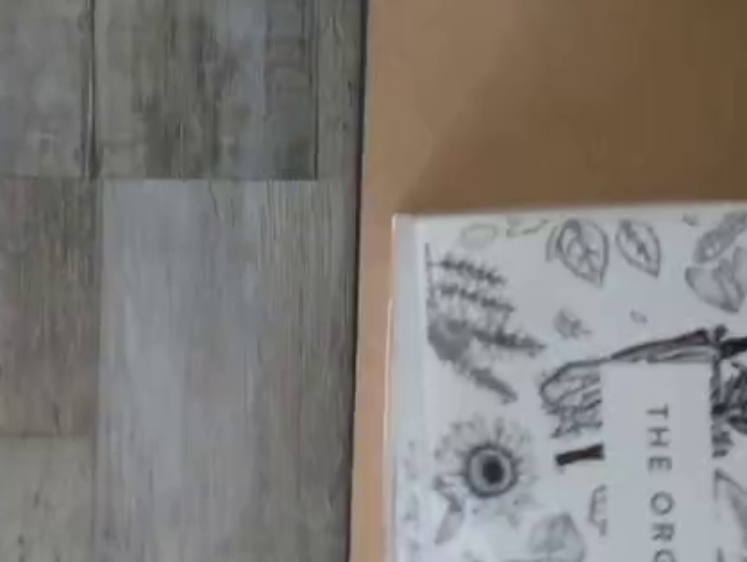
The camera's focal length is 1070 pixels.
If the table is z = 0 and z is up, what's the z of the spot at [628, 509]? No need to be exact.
0.19 m
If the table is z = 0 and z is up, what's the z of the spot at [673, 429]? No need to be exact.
0.19 m
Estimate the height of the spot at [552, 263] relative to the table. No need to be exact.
0.18 m
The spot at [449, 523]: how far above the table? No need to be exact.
0.18 m
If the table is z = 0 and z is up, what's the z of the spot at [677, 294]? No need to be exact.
0.18 m
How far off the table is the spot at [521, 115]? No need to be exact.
0.00 m
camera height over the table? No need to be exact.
0.33 m
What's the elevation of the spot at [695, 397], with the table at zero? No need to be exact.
0.19 m
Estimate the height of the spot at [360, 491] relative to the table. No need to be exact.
0.00 m
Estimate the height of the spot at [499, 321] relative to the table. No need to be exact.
0.18 m
